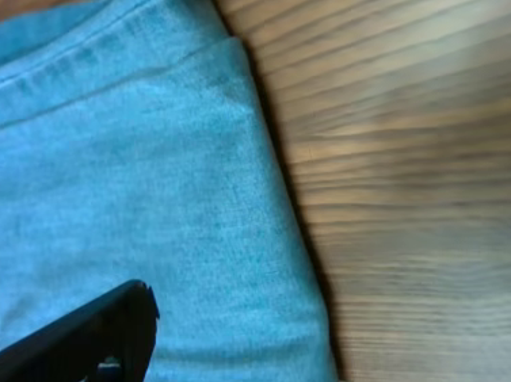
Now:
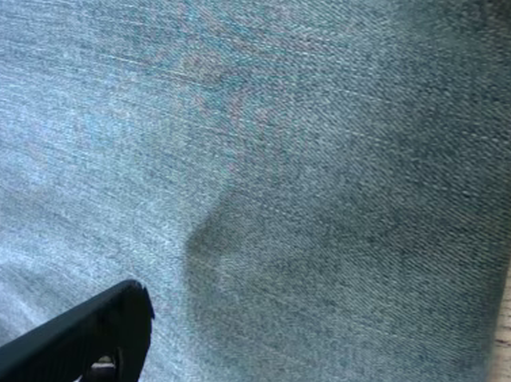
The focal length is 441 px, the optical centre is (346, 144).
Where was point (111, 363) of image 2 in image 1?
on the gripper
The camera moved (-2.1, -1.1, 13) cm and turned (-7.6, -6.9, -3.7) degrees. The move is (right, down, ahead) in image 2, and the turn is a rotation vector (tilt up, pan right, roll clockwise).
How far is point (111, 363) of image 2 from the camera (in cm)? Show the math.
Match in image 1: it moves with the camera, so can't triangulate
Estimated depth ≈ 8.1 cm
